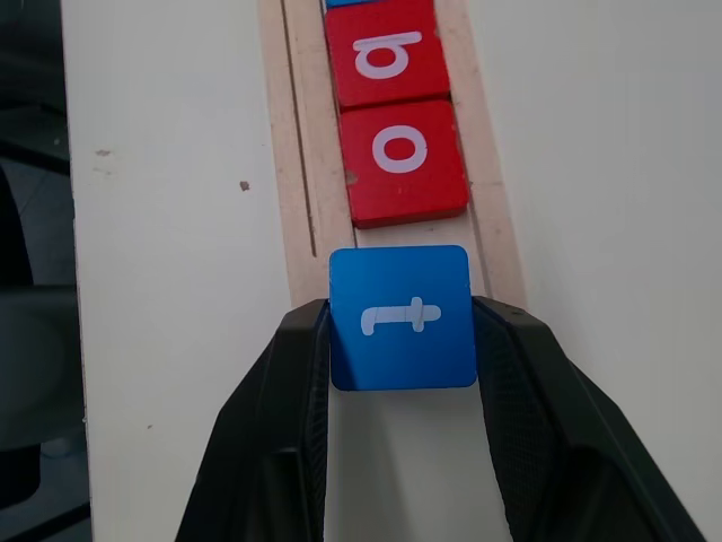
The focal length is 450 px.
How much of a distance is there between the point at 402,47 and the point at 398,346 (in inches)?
3.27

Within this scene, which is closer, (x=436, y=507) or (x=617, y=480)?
(x=617, y=480)

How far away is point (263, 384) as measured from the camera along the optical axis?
0.069 meters

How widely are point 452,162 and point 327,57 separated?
5.0cm

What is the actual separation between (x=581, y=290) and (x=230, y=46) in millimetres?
131

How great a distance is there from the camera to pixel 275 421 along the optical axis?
0.208 feet

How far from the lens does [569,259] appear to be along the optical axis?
12.3 cm

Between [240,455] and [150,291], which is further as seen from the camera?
[150,291]

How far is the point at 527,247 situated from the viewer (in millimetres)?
123

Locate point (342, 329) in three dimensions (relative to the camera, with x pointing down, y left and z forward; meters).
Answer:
(0.013, 0.003, 0.094)

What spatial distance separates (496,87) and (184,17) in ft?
0.343

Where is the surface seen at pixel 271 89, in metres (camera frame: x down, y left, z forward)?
(-0.054, 0.025, 0.132)

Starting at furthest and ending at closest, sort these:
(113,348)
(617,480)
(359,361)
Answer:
(113,348)
(359,361)
(617,480)

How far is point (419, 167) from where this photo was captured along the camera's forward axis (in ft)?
0.386

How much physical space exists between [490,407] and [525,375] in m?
0.019

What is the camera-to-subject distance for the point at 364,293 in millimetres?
95

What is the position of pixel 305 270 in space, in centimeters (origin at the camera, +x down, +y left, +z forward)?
(0.0, 1.4, 12.4)

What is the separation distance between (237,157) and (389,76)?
2.05 inches

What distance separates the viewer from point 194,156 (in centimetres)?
14.0

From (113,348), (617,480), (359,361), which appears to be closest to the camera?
(617,480)

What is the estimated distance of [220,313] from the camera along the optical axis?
130mm

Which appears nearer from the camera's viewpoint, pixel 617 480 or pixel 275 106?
pixel 617 480

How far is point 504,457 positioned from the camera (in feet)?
0.251
